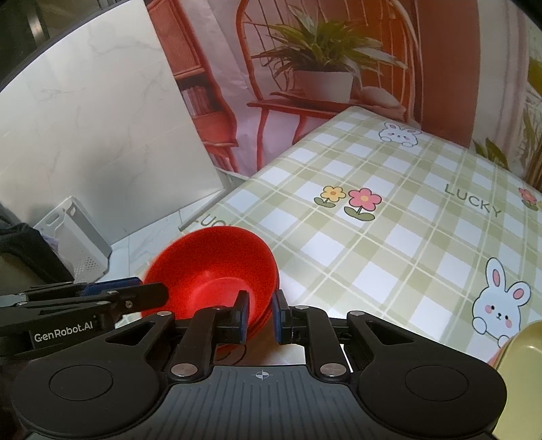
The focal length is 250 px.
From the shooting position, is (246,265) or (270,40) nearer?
(246,265)

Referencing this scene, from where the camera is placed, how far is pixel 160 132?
0.936m

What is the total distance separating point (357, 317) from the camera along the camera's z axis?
86 mm

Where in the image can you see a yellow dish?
(522, 359)

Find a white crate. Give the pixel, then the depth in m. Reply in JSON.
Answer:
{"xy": [76, 237], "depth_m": 0.922}

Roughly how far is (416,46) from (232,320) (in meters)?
0.494

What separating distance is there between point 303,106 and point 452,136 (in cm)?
37.5

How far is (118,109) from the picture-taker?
2.640 ft

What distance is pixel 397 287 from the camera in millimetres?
215

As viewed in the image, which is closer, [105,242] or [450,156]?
[450,156]

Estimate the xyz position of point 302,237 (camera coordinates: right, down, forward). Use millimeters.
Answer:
(48, 1, 281)

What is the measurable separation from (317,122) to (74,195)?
1.081 m

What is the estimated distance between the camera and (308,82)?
0.507m

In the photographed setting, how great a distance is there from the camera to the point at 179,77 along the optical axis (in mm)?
690

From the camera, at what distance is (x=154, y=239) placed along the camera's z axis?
114.0 centimetres

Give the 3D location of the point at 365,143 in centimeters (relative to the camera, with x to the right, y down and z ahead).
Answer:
(17.6, -15.6, 37.6)

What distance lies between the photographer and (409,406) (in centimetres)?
3.9

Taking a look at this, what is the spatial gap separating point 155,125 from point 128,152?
169 mm

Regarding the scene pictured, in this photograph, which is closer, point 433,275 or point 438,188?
point 433,275
